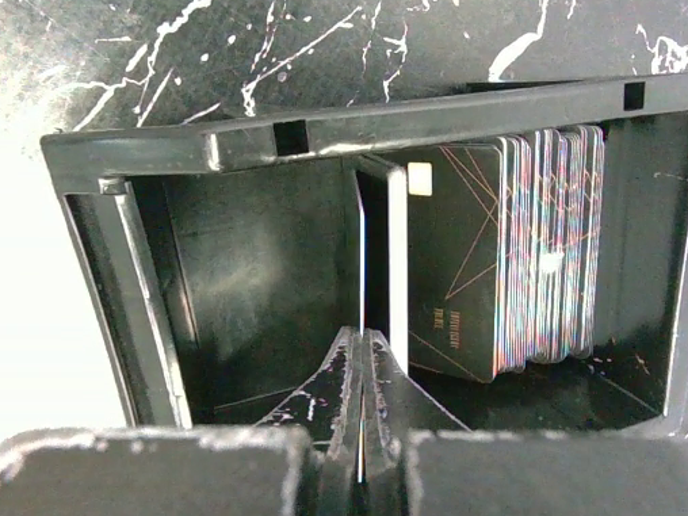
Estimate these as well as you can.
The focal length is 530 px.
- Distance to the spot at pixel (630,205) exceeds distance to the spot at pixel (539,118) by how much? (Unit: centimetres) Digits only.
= 4.7
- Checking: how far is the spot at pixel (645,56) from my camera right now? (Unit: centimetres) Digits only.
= 22.2
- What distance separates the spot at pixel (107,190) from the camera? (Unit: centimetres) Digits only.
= 13.5
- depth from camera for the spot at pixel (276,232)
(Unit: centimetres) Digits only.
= 19.4
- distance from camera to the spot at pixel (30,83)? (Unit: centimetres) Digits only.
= 16.2
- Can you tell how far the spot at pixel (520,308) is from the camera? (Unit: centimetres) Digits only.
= 18.3
